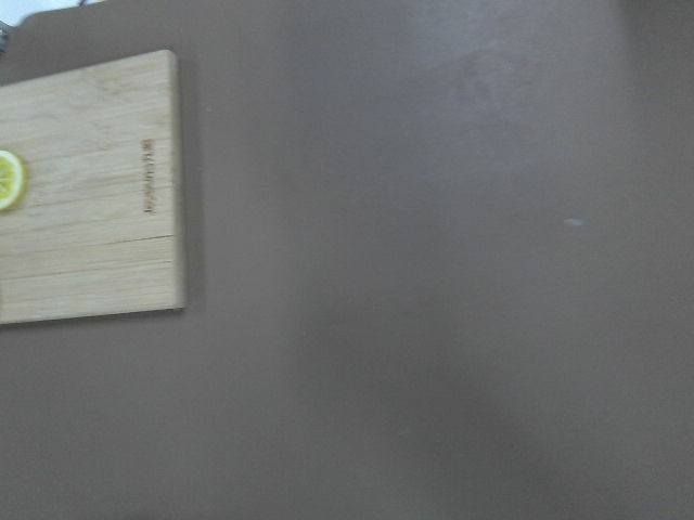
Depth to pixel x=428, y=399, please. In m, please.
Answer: ~0.397 meters
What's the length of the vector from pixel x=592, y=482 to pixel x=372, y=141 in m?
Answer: ~0.313 meters
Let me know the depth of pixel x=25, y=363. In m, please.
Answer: ~0.454 meters
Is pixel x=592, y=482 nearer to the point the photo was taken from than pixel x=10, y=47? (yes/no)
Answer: Yes
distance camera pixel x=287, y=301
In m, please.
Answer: ~0.423 meters
